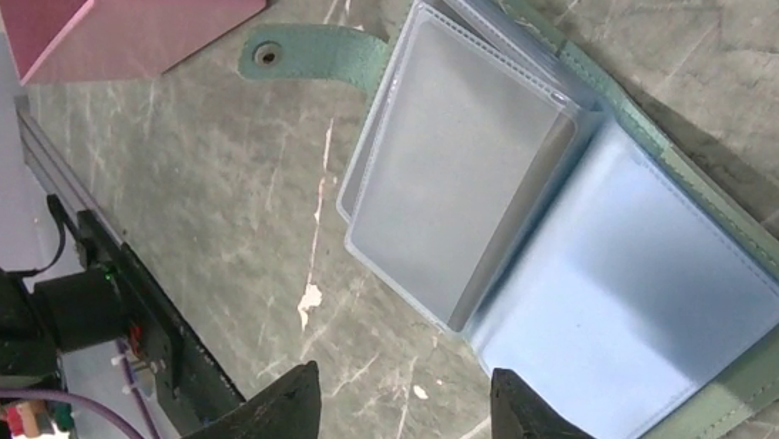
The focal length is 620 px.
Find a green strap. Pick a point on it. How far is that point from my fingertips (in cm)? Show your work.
Where the fingertips would meet: pixel (401, 380), depth: about 14.9 cm
Green strap: pixel (302, 52), depth: about 21.2 cm
Forward = object depth - fingertip depth = 21.2 - 14.9 = 6.3 cm
Right of the fingertips: about -3.6 cm
Down from the fingertips: about -10.5 cm
Total distance = sqrt(forward^2 + right^2 + down^2) = sqrt(6.3^2 + (-3.6)^2 + (-10.5)^2) = 12.8 cm
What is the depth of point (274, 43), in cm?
20.5
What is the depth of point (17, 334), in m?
0.445
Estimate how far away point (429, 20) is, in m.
0.168
